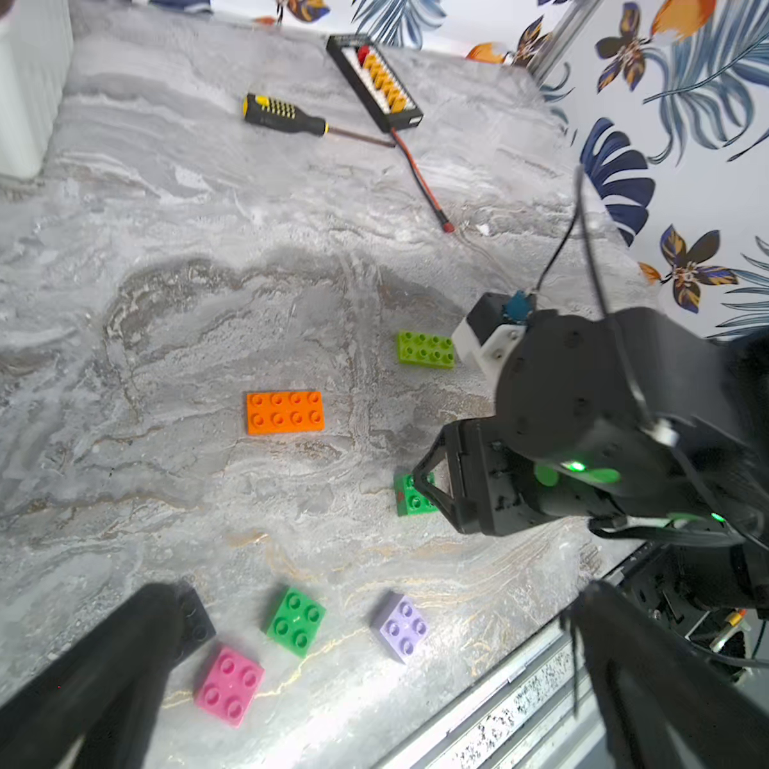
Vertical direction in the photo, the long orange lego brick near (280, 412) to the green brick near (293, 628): down.
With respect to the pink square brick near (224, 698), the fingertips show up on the right side of the frame.
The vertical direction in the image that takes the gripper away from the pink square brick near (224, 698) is up.
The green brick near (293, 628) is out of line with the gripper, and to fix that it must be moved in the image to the right.
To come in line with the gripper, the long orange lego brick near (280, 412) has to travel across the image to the right.
